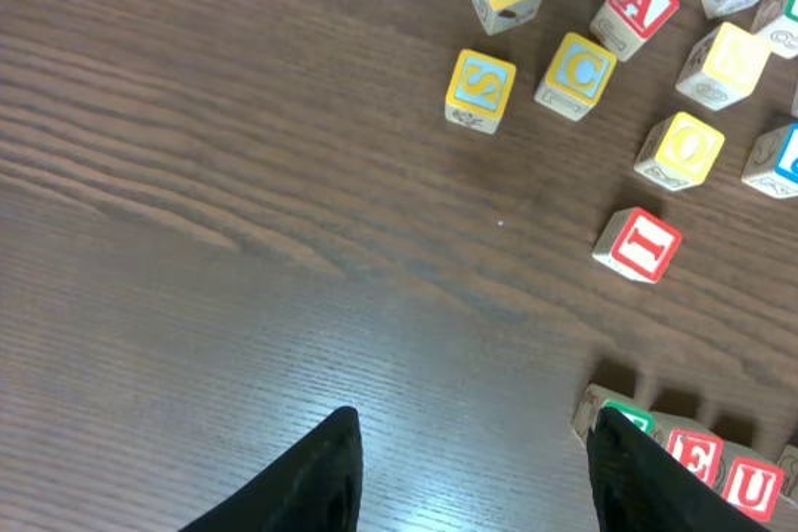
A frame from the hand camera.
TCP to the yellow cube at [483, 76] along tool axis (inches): 7.5
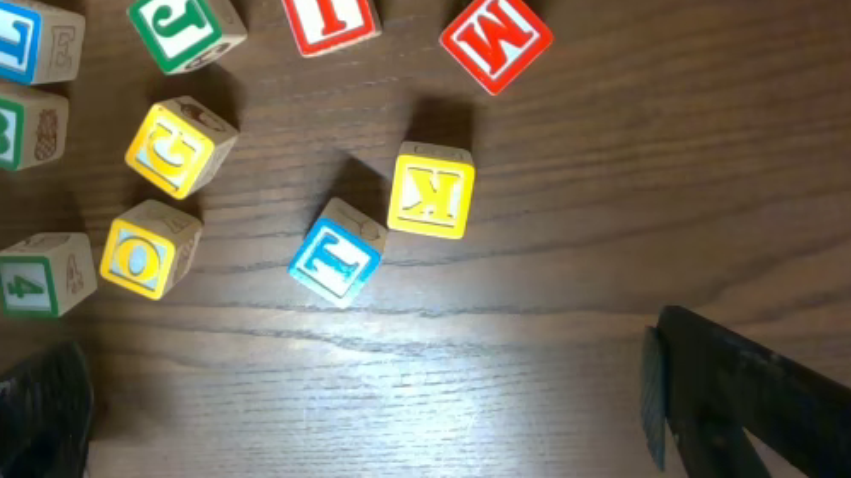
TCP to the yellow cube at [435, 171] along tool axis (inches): 4.7
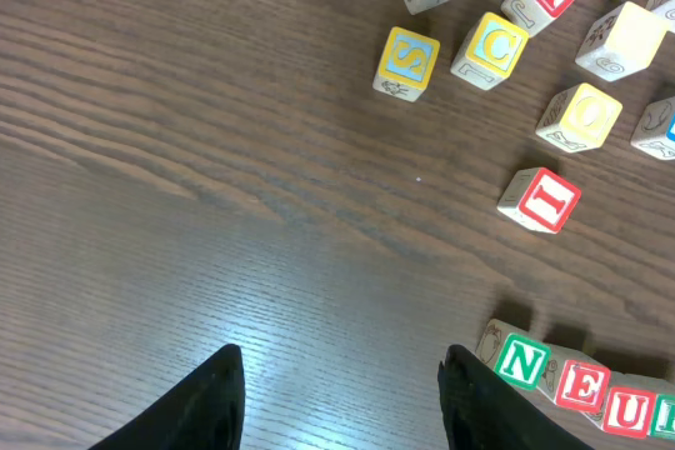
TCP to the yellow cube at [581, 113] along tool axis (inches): 6.9
